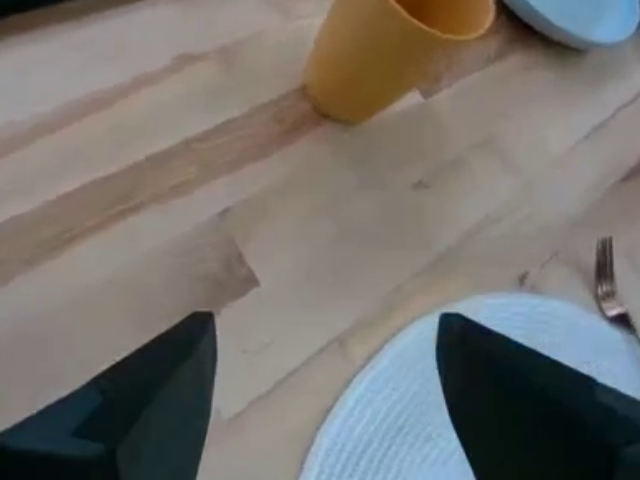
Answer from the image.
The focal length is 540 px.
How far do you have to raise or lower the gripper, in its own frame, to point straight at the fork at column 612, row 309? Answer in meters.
0.123 m down
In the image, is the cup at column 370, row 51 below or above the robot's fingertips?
above
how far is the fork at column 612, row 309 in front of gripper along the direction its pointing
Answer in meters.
roughly 0.249 m
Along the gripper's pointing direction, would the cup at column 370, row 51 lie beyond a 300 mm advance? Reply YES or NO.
NO
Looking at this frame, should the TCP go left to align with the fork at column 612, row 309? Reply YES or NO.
NO
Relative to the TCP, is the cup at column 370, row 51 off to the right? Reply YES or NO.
YES
